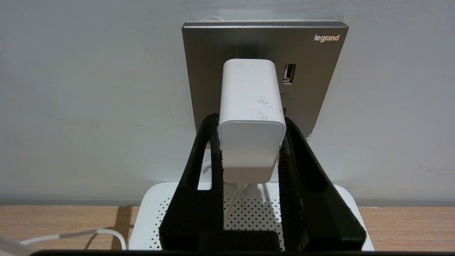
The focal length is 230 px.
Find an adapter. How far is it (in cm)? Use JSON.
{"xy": [252, 121], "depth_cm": 9.9}
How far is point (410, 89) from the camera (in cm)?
15.0
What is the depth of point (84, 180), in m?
0.229
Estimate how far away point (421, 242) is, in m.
0.219
